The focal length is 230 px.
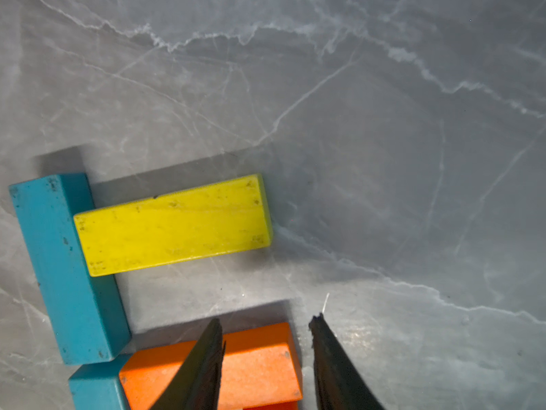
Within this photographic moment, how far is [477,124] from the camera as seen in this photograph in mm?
99

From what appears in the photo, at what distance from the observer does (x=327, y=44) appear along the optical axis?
0.326ft

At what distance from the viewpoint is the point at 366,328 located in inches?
4.62

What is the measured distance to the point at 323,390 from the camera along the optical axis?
0.267ft

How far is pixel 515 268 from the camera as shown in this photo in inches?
4.21

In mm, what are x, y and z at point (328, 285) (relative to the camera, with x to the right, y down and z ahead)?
(28, 37, 116)

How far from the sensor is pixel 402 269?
11.1 cm

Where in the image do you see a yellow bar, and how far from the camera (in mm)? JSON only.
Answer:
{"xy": [174, 223], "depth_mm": 102}

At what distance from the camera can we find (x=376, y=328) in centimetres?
11.7

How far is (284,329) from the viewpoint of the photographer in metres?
0.117

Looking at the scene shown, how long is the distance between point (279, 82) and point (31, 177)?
0.462 feet

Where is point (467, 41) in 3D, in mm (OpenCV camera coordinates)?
(80, -63, 95)

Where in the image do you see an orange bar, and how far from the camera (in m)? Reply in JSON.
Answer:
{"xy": [255, 362], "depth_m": 0.111}

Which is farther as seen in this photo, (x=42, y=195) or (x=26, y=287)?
(x=26, y=287)

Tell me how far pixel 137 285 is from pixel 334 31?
153 millimetres

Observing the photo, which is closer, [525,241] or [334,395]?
[334,395]

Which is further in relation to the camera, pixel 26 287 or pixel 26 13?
pixel 26 287

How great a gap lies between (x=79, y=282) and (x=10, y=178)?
0.071m

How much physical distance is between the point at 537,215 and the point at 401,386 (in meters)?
0.098
